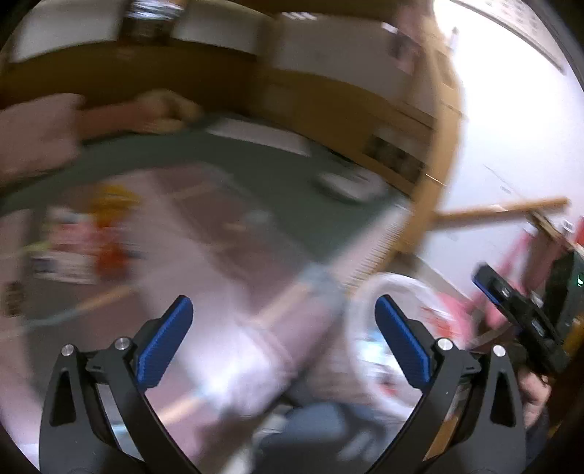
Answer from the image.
Q: What is the distance between the camera and the blurred bed located at column 277, row 175?
[1] 8 inches
[2] 31 inches
[3] 64 inches
[4] 15 inches
A: [2]
Q: Tell me by how much the spot at column 289, row 90 is farther from the camera than the spot at column 421, row 236.
[1] 84 inches
[2] 151 inches
[3] 46 inches
[4] 26 inches
A: [4]
Q: Along the viewing direction, how far away is the spot at column 448, row 190?
[1] 20 inches
[2] 38 inches
A: [2]
Q: At what distance from the camera does the spot at column 303, row 162 appear?
[1] 39 inches
[2] 22 inches
A: [1]
Q: Measure the spot at column 303, row 162 to the blurred bed located at column 277, row 175, straight line.
[1] 10 inches
[2] 20 inches
A: [1]
Q: What's the distance to the spot at column 468, row 257 from the camera position?
[1] 265 inches
[2] 74 inches
[3] 39 inches
[4] 140 inches
A: [3]
Q: Give the depth of the spot at column 456, row 228 relative to the camera.
[1] 23 inches
[2] 40 inches
[3] 13 inches
[4] 7 inches
A: [2]
